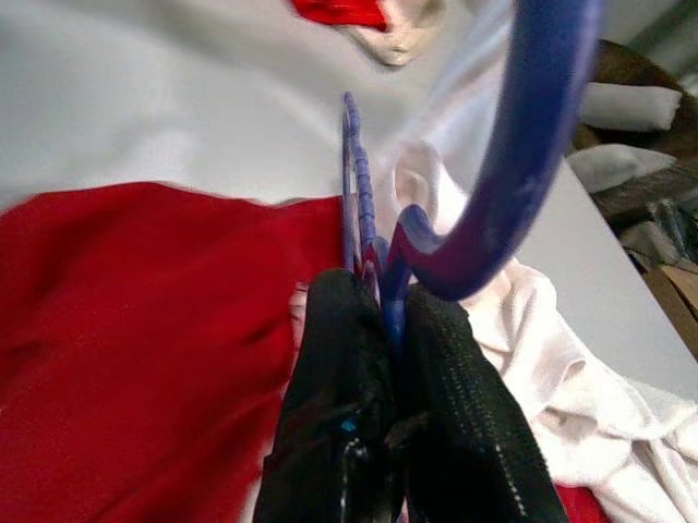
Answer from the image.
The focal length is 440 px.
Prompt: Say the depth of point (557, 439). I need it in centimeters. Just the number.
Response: 23.9

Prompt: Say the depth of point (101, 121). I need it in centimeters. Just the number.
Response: 26.8

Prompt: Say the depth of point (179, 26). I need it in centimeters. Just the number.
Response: 34.9

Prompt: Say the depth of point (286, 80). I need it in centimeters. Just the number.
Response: 38.7

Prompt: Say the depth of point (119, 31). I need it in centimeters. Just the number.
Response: 31.3

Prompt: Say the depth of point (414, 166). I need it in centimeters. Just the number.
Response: 26.5

